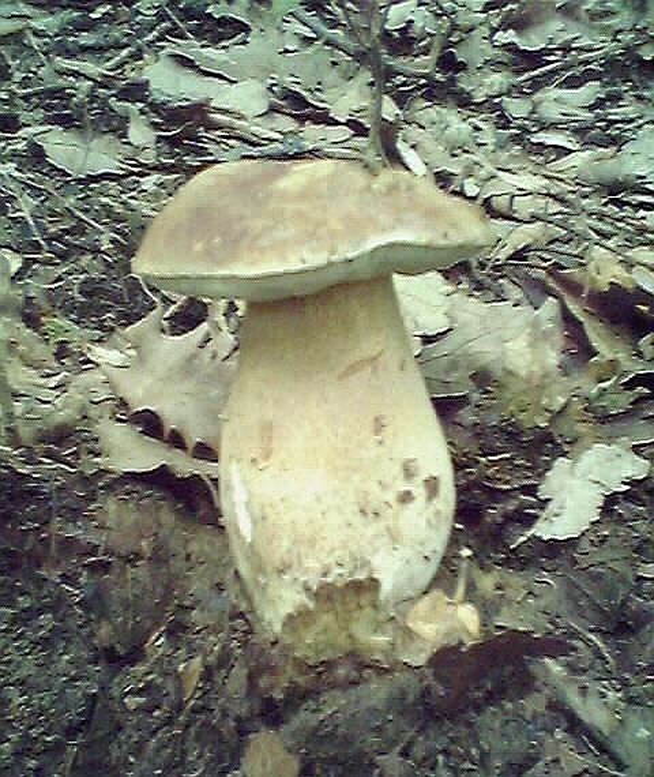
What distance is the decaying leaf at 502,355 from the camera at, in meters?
roughly 0.582 meters

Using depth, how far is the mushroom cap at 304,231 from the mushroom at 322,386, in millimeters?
roughly 65 millimeters

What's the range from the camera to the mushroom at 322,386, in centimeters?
roughly 47.7 centimeters

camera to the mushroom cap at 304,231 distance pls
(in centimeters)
roughly 42.9 centimeters

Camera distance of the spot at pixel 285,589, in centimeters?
roughly 47.4 centimeters

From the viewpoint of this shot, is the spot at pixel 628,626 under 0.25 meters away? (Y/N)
N

